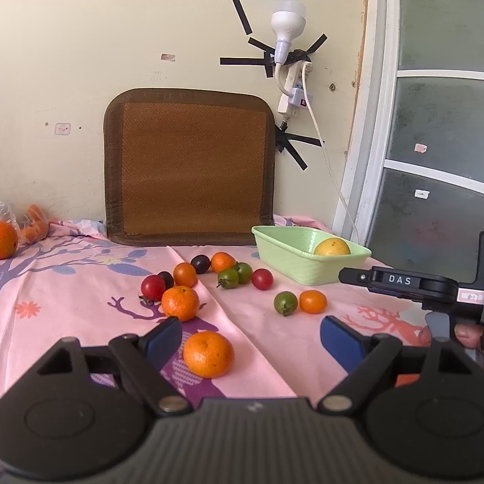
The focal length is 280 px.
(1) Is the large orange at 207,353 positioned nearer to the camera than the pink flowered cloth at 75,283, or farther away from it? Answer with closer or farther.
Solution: closer
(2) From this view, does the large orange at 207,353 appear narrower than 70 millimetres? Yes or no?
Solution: yes
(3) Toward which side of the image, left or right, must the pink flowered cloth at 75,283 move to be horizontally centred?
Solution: right
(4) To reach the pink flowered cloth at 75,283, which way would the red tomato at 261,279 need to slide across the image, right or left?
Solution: left
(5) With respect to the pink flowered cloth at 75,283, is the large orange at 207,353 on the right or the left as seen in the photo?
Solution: right
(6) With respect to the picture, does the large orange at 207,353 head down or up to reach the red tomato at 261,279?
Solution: up
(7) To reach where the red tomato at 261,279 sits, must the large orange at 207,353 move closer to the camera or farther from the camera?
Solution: farther
